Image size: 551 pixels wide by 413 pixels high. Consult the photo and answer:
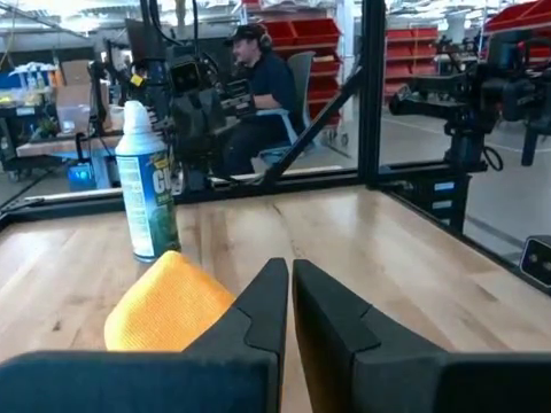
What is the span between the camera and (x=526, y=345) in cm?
33.7

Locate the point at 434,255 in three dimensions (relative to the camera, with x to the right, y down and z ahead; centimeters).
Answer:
(21.0, 6.5, 50.1)

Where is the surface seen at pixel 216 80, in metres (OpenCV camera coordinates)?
(-0.092, -0.193, 0.569)

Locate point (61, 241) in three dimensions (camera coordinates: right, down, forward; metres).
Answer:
(-0.358, 0.058, 0.600)

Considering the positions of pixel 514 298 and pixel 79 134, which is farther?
pixel 79 134

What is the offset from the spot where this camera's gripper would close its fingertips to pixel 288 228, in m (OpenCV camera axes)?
(0.016, 0.016, 0.500)

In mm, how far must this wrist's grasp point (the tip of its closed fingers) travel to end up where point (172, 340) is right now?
192

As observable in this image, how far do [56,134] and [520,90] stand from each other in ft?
8.00

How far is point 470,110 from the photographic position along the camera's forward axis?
2.561 feet

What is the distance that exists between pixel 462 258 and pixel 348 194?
11.97 inches

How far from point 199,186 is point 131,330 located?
50.2 cm

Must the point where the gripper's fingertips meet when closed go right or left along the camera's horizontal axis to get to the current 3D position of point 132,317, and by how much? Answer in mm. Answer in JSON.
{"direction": "left", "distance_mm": 113}

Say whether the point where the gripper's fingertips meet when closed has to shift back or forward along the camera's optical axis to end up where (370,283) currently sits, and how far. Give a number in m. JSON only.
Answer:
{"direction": "forward", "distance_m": 0.335}

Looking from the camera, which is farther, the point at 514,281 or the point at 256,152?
the point at 256,152

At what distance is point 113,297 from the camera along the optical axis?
0.44 meters

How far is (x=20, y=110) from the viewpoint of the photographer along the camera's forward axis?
4017 millimetres

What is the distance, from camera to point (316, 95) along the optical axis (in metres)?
3.84

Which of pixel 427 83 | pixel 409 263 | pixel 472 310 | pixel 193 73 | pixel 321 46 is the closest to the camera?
pixel 472 310

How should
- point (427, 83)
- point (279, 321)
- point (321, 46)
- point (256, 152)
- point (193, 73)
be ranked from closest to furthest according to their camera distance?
point (279, 321), point (193, 73), point (427, 83), point (256, 152), point (321, 46)

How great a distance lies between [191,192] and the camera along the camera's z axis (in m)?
0.75

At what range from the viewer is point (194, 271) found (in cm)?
30.4

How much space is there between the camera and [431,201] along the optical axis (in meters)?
0.85

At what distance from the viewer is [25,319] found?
1.311 feet

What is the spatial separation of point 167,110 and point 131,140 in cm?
7.8

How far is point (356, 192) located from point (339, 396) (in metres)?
0.72

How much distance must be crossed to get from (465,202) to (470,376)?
0.93 metres

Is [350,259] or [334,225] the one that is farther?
[334,225]
